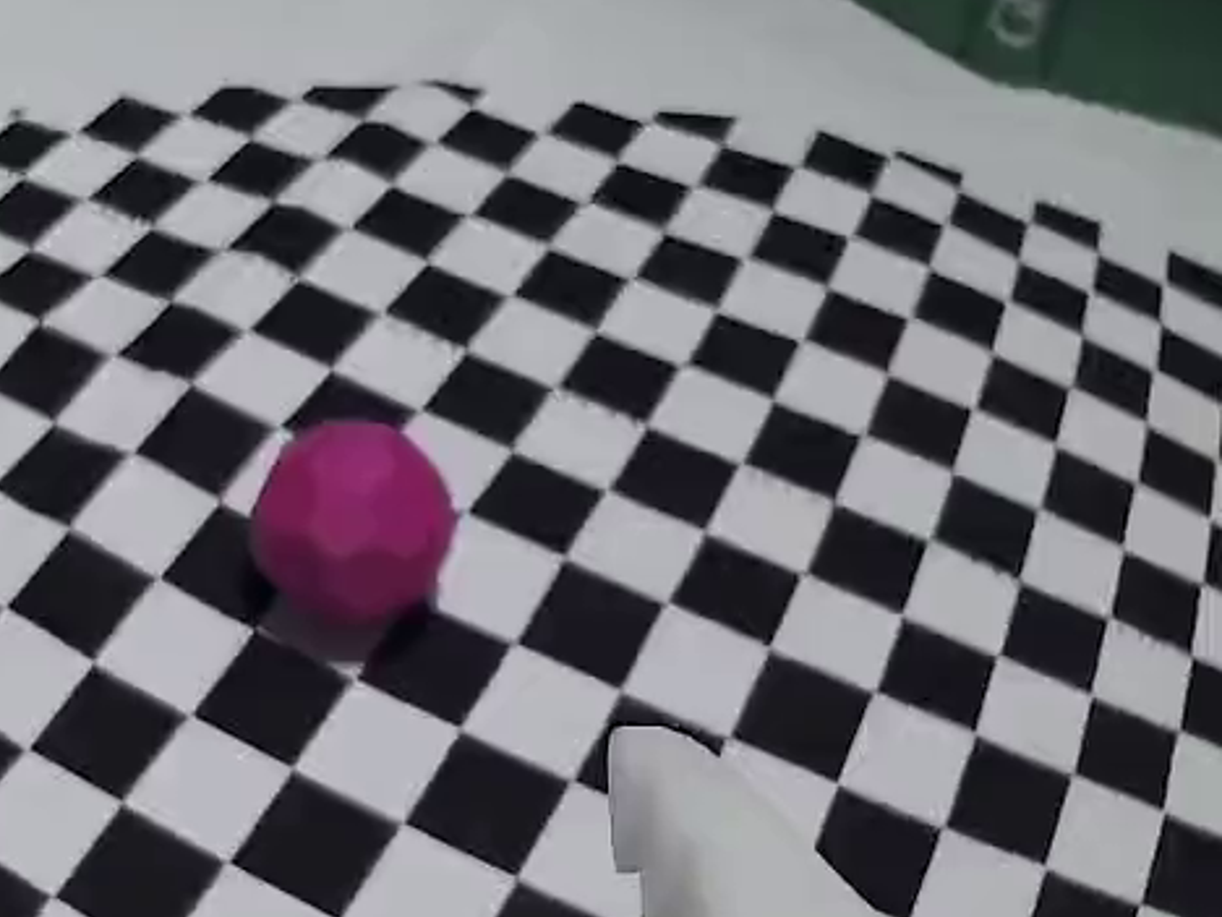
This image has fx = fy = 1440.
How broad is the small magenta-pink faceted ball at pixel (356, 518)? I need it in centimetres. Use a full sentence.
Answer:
In reality, the small magenta-pink faceted ball at pixel (356, 518) is 3 cm wide.
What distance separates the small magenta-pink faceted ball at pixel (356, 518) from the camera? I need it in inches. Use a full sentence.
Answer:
The small magenta-pink faceted ball at pixel (356, 518) has a depth from the camera of 9 in.
